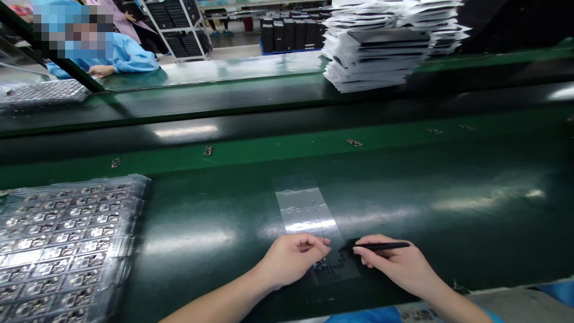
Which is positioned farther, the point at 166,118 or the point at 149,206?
the point at 166,118

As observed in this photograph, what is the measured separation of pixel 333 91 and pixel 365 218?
0.68 m

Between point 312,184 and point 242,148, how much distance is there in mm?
252

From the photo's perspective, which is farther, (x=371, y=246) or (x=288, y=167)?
(x=288, y=167)

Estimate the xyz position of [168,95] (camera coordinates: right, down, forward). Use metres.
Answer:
(-0.561, -0.411, 0.721)

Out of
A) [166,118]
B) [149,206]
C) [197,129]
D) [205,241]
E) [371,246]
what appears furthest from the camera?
[166,118]

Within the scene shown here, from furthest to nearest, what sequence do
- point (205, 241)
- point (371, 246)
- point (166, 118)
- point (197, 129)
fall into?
1. point (166, 118)
2. point (197, 129)
3. point (205, 241)
4. point (371, 246)

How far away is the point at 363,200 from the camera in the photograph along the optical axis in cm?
39.7

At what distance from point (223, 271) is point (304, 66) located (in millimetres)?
1181

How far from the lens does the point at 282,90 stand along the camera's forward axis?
0.72m

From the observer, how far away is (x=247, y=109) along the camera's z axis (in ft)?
2.11

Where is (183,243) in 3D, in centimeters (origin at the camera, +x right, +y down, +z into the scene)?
(-21.2, 22.3, 31.7)

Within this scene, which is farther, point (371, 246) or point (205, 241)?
point (205, 241)

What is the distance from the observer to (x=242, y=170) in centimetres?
43.9

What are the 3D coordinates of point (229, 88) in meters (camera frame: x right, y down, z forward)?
(-0.272, -0.454, 0.743)

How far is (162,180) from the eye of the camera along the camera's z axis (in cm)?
40.9

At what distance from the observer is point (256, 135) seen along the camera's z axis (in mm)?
540

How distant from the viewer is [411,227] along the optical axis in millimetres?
363

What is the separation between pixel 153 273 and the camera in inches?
11.27

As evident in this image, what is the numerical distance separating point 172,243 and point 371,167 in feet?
1.70

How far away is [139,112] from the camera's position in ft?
2.16

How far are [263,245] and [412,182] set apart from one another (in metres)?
0.40

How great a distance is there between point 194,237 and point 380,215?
401mm
